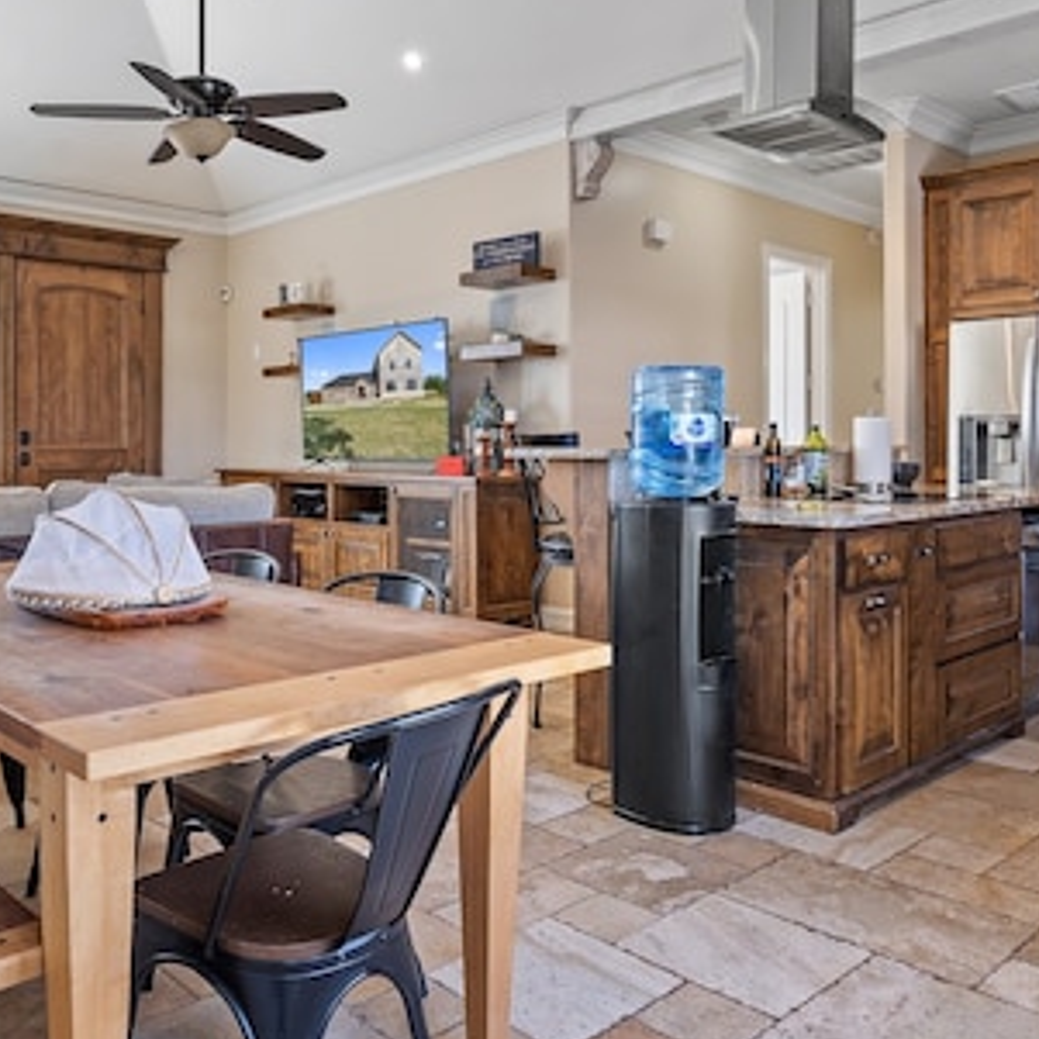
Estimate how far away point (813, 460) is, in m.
4.06
